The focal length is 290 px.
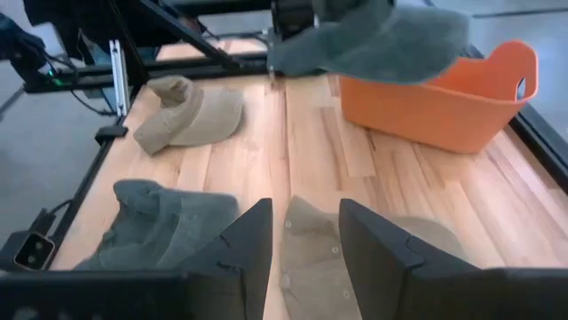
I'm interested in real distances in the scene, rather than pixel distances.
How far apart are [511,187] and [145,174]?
0.573 meters

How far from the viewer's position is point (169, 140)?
1.664ft

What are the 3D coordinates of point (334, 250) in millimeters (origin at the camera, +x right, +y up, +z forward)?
(63, -105, 343)

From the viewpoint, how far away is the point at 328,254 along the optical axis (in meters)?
0.343

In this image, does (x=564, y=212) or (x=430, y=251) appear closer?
(x=430, y=251)

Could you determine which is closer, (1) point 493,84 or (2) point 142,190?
(2) point 142,190

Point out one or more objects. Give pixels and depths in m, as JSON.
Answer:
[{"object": "lifted hat", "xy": [373, 40], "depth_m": 0.299}]

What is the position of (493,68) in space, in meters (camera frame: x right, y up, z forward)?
(0.360, 0.158, 0.485)

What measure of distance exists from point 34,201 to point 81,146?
413mm

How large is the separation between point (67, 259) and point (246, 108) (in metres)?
0.380

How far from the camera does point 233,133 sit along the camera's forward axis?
0.538 m

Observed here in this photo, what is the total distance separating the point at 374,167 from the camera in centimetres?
46.1

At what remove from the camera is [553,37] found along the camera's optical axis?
235.0 centimetres

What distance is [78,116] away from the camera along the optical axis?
2002 millimetres

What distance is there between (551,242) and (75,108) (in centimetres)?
255.2

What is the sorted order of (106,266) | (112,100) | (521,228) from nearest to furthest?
(106,266) → (521,228) → (112,100)

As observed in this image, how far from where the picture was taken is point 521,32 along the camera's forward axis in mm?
2457

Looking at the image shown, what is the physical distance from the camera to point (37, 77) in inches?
25.89
